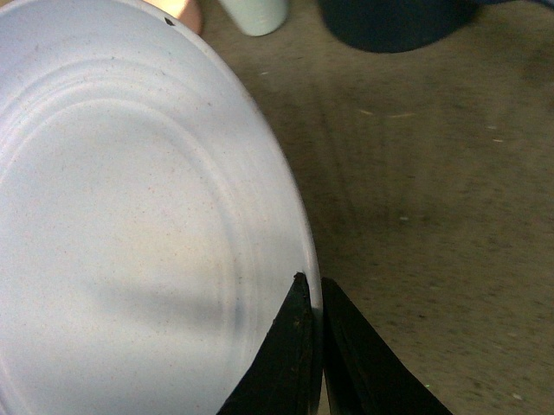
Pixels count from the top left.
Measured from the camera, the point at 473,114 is 26.4 cm away.
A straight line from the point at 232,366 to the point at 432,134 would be 23.2 cm long.
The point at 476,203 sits 23.9 cm from the camera.
